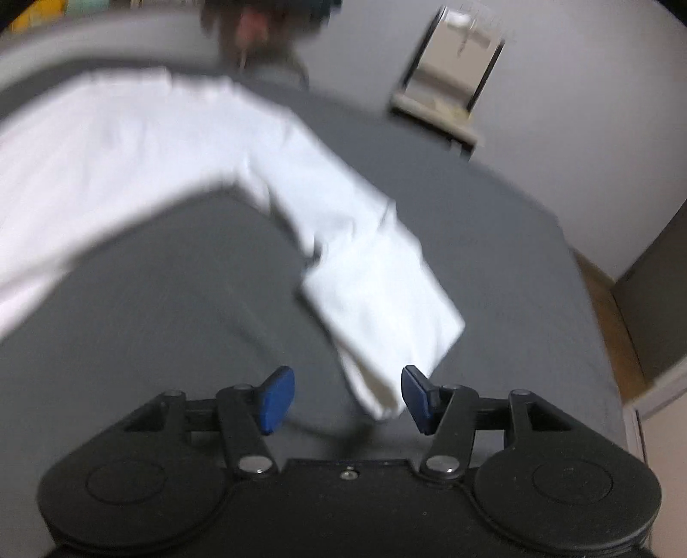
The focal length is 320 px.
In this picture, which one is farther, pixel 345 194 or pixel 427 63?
pixel 427 63

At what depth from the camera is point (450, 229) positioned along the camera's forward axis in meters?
0.312

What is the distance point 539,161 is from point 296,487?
2100 mm

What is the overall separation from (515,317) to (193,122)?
1.210 ft

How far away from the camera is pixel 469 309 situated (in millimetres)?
240

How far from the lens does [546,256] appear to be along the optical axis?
38.7 centimetres

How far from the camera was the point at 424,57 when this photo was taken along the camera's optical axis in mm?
1278

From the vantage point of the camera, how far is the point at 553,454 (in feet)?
0.176

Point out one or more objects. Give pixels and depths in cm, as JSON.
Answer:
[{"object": "bed", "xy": [150, 300], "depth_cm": 14.3}]

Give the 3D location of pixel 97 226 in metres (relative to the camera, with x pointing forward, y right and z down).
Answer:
(0.152, -0.161, -0.046)

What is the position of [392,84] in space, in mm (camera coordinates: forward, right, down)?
(1459, 231, -1183)

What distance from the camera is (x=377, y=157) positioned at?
0.359 metres

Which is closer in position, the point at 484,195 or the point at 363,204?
the point at 363,204

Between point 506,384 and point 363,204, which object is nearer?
point 506,384

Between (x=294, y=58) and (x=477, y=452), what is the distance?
1933 millimetres

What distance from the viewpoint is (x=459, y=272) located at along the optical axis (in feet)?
0.876

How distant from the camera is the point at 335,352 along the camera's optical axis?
0.561ft

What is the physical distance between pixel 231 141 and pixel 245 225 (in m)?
0.123
